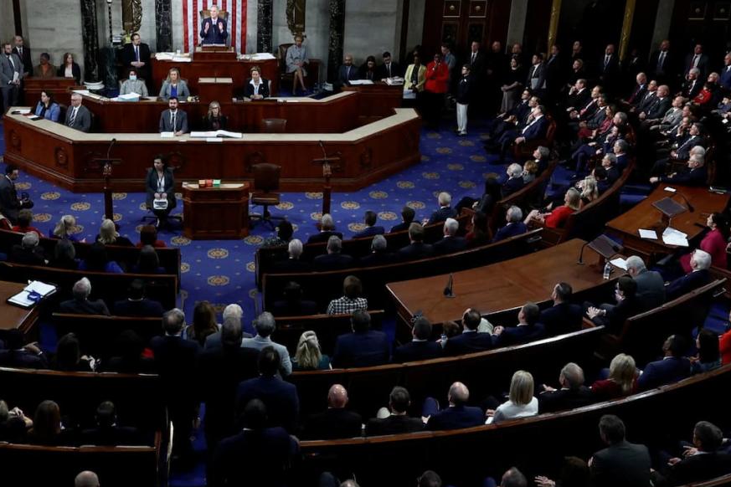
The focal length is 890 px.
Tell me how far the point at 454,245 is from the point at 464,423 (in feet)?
11.7

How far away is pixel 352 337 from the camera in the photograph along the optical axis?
7.33m

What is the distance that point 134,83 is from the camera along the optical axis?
1489 centimetres

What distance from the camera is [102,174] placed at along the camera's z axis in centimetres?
1310

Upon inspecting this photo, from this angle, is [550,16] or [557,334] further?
[550,16]

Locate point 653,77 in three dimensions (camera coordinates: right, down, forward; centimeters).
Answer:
(580, -337, 1845)

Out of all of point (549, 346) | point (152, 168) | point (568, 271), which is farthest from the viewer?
point (152, 168)

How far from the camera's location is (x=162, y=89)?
1458 cm

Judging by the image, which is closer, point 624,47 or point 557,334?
point 557,334

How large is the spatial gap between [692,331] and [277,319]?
409 centimetres

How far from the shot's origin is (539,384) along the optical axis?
776 cm

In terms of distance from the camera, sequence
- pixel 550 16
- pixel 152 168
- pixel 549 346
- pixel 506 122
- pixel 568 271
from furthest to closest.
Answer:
pixel 550 16
pixel 506 122
pixel 152 168
pixel 568 271
pixel 549 346

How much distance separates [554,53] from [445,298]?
33.6 feet

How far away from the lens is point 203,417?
7.26 meters

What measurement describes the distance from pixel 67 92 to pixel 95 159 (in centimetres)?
304

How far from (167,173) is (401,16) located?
320 inches

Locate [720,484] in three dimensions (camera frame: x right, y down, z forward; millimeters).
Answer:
(2158, 1473, 5640)

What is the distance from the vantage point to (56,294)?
8473 mm

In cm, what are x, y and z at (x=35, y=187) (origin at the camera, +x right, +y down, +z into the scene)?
(-500, -86, 1319)

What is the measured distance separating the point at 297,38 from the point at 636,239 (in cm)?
952

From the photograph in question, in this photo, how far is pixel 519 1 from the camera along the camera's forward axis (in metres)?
18.6

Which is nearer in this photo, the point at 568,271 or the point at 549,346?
the point at 549,346

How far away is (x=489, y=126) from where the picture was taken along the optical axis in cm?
1771
